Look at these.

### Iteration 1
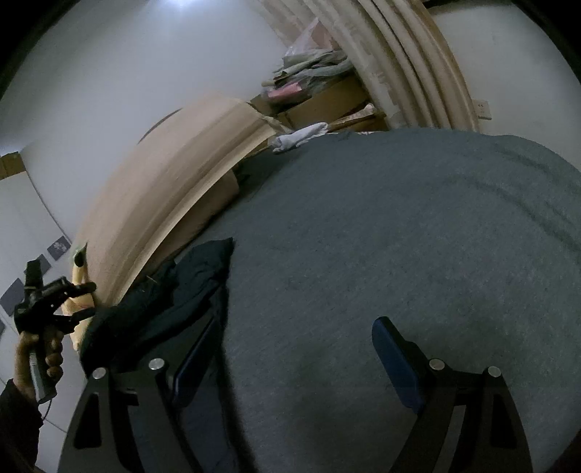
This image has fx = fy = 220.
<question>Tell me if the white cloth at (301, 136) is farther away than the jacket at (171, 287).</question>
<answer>Yep</answer>
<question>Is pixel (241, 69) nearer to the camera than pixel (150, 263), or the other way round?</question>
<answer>Pixel (150, 263)</answer>
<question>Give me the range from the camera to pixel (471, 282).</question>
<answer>Roughly 14.1 centimeters</answer>
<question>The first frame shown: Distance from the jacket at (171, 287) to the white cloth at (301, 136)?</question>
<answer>Roughly 85.8 centimeters</answer>
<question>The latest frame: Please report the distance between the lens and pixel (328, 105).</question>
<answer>Roughly 110.8 centimeters</answer>

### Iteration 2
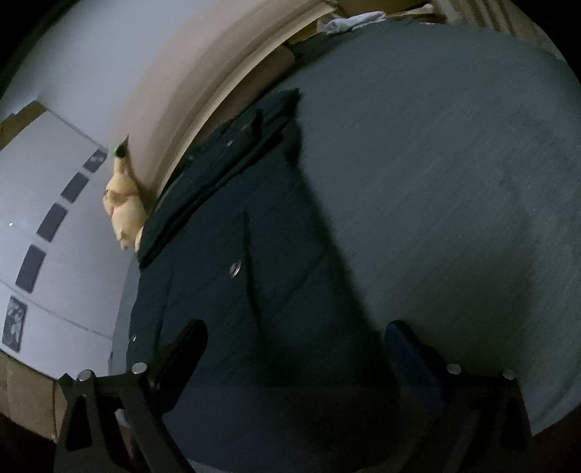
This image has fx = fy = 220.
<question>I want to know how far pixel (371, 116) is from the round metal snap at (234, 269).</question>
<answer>Roughly 22.0 centimeters</answer>
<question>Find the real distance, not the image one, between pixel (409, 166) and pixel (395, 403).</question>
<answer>Roughly 16.2 centimeters</answer>
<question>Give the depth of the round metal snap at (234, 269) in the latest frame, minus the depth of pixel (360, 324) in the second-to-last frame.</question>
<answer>2.9 centimeters</answer>
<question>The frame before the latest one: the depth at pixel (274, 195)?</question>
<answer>Roughly 55.8 centimeters</answer>
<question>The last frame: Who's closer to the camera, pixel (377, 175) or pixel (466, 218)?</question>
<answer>Pixel (466, 218)</answer>
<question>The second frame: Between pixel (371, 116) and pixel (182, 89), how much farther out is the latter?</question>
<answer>Roughly 30.7 centimeters</answer>
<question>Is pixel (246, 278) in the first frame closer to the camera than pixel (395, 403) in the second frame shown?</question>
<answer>Nope</answer>
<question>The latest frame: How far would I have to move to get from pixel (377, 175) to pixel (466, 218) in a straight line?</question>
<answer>Roughly 8.1 centimeters</answer>
